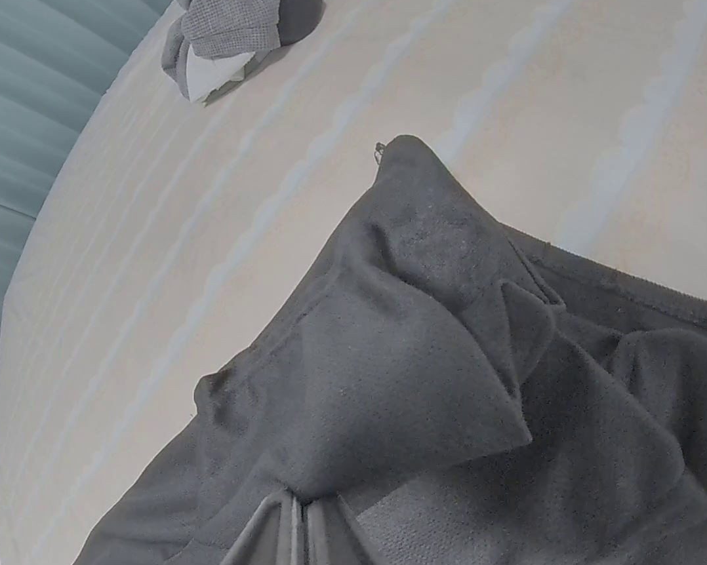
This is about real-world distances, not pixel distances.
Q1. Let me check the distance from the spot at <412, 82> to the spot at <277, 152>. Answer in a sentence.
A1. They're about 10.2 cm apart.

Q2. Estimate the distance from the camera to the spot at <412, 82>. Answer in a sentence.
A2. It's about 19.2 cm away.

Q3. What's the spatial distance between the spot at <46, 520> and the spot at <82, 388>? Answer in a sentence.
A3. I'd say 23.0 cm.

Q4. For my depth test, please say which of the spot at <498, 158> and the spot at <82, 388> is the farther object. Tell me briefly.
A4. The spot at <82, 388>.

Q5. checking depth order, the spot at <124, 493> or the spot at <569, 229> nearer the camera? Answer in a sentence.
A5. That would be the spot at <569, 229>.

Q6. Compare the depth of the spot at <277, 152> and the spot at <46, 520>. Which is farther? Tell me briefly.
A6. the spot at <46, 520>

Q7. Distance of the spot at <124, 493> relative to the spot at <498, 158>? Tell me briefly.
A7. About 32.3 cm apart.

